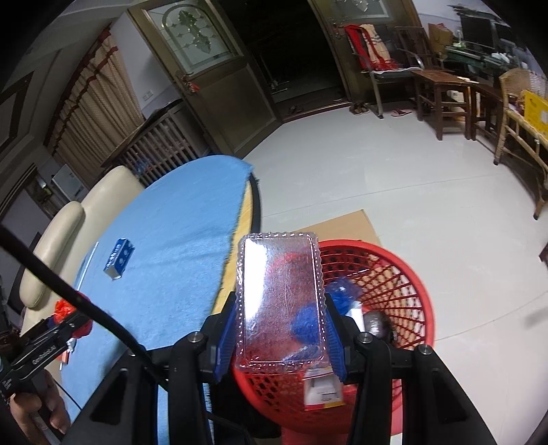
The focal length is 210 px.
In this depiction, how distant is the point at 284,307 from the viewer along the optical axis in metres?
0.10

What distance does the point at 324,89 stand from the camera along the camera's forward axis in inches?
112.56

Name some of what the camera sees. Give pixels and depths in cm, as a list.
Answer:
- basket (407, 274): 21.0 cm

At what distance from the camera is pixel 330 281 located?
305 millimetres

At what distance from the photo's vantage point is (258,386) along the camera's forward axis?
0.21 meters

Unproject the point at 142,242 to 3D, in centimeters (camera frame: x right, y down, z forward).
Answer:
(-31.7, 0.4, 42.4)

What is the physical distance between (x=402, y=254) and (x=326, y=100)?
2.51 metres

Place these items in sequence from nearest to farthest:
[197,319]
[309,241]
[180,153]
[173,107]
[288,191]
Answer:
[309,241], [197,319], [288,191], [173,107], [180,153]

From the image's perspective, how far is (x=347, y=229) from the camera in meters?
0.43

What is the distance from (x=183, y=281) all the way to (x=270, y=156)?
174.8 cm

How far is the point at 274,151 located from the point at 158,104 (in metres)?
1.86

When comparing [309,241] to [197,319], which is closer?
[309,241]

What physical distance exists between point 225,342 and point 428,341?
7.83 inches

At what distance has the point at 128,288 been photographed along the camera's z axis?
0.34 m

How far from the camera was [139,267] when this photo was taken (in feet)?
1.18

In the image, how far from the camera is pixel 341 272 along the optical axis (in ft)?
0.98

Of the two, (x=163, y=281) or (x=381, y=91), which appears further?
(x=381, y=91)

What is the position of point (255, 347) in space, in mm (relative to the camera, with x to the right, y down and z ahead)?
(-10, 52, 93)
